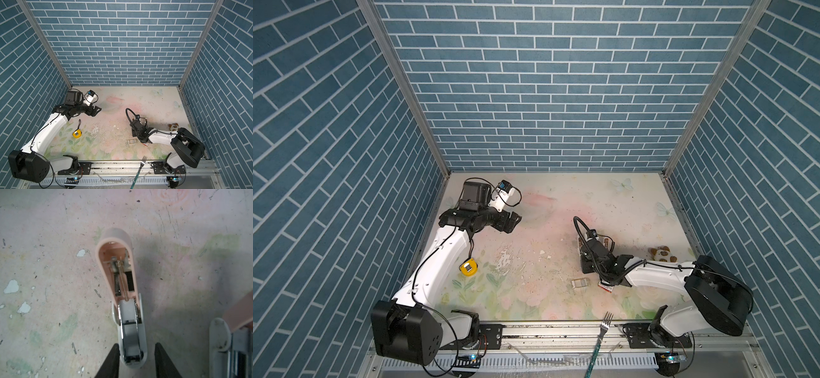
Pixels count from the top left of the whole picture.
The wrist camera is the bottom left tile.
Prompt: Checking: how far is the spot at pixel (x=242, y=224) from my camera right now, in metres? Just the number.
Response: 0.117

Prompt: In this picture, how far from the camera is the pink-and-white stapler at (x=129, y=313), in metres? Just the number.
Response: 0.098

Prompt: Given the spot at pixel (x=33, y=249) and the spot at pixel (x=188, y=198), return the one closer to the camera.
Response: spot at pixel (x=188, y=198)

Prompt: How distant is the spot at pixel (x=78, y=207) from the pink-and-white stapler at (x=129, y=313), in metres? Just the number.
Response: 0.160

